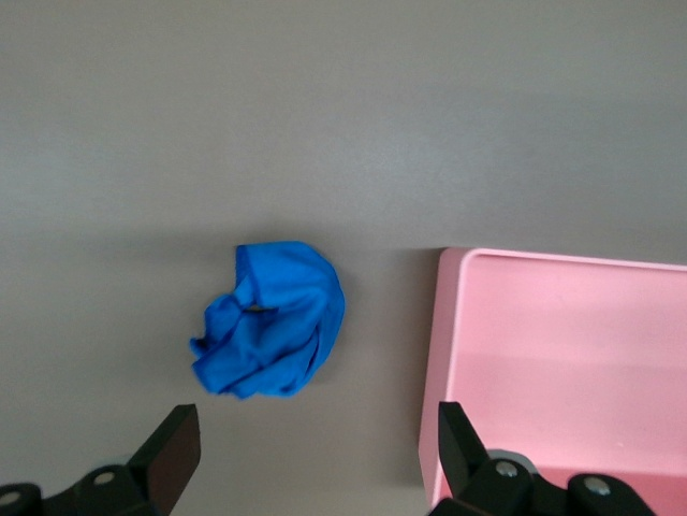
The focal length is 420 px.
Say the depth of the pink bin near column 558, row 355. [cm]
Looks like 41.6 cm.
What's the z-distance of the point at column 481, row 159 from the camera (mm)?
389 mm.
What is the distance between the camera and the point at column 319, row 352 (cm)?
The point at column 319, row 352 sits about 39.2 cm away.
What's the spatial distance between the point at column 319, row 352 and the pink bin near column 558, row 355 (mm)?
Around 241 mm.
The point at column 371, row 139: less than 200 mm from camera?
no
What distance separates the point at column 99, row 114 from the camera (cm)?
The camera is 37.8 cm from the point at column 99, row 114.
